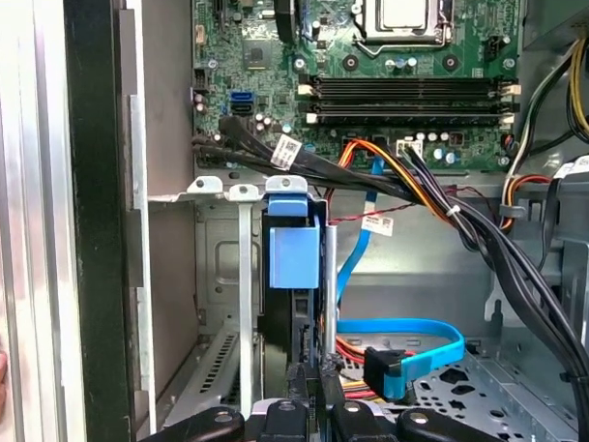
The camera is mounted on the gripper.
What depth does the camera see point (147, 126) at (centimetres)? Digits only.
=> 20.9
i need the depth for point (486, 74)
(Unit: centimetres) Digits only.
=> 29.0
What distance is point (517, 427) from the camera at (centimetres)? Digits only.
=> 21.4
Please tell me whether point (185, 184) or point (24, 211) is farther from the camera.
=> point (24, 211)
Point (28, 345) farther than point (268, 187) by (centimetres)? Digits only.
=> 17.7
